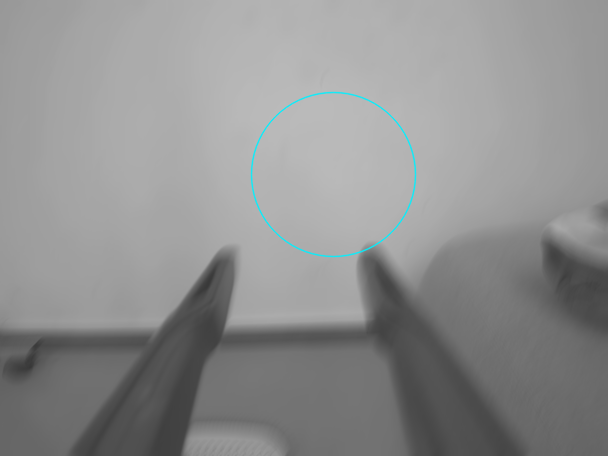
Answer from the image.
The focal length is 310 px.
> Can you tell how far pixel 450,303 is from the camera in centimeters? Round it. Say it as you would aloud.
Forty centimetres.
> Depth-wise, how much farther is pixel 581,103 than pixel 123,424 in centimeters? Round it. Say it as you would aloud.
Forty-three centimetres.
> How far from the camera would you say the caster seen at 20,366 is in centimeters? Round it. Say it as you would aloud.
Seventy-three centimetres.
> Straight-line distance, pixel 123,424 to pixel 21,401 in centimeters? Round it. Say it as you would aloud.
Ninety-five centimetres.
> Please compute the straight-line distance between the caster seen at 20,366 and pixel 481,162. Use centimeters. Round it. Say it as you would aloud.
One hundred thirteen centimetres.
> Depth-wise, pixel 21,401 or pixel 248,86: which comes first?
Pixel 248,86.
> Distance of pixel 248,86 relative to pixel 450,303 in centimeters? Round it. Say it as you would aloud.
Forty-seven centimetres.
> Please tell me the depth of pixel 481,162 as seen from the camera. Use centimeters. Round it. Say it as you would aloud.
Fifty-four centimetres.
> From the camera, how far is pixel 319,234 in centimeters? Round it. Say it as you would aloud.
Sixty-three centimetres.
